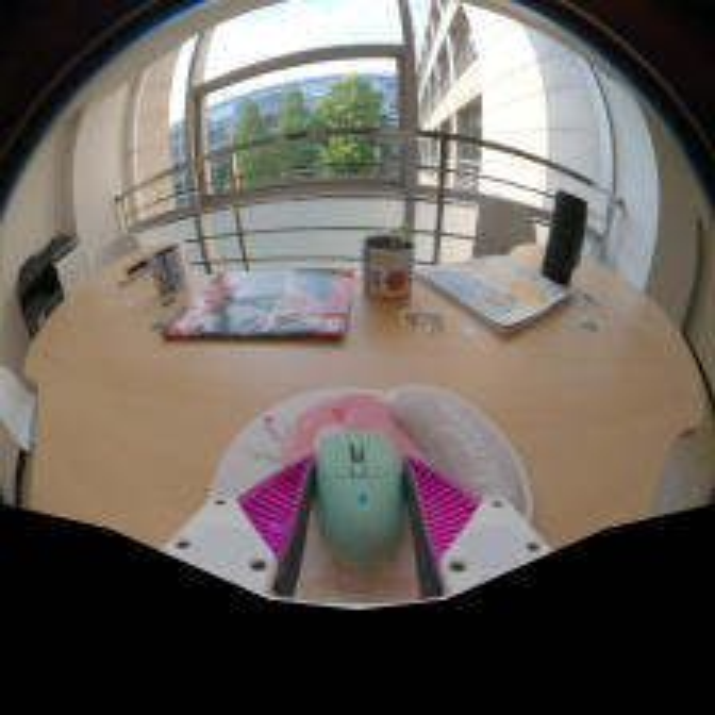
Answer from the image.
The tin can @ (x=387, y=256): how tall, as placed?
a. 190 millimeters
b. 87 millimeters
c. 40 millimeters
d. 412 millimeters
b
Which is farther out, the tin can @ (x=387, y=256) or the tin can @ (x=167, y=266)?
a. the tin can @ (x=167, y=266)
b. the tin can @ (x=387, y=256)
a
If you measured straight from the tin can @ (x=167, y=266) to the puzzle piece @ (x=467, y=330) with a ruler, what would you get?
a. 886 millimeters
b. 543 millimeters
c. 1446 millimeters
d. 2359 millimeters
b
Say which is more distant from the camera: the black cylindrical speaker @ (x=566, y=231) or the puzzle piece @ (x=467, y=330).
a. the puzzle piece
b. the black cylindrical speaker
b
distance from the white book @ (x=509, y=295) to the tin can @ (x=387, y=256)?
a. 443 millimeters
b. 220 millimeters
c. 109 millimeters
b
